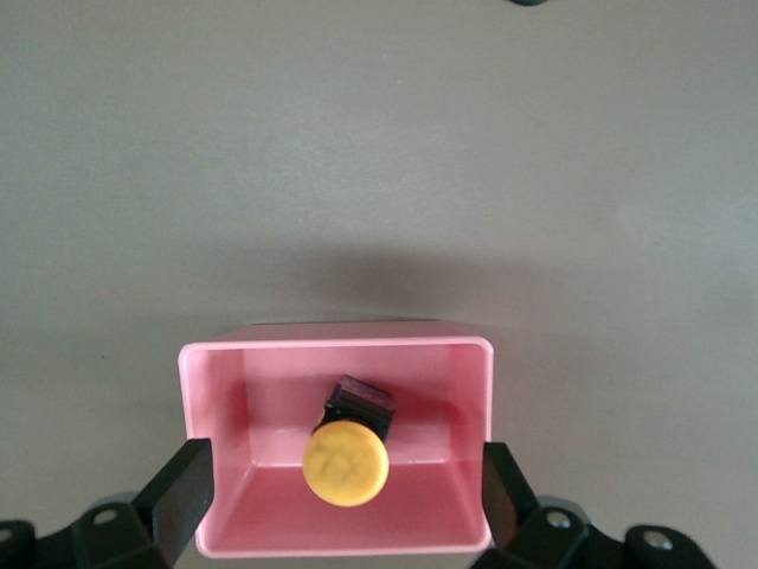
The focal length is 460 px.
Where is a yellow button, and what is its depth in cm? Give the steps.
Location: (346, 461)
Opposite edges: (303, 463), (387, 463)
Size in the image = 387 - 303 = 84 px
Real size ≈ 3.8 cm
Distance from the camera = focal length × real size / size in the image = 460 × 3.8 / 84 = 20.8 cm
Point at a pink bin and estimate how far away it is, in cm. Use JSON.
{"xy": [258, 382], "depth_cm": 28.3}
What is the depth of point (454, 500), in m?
0.26
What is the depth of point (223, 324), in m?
0.28
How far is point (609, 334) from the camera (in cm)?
28.3
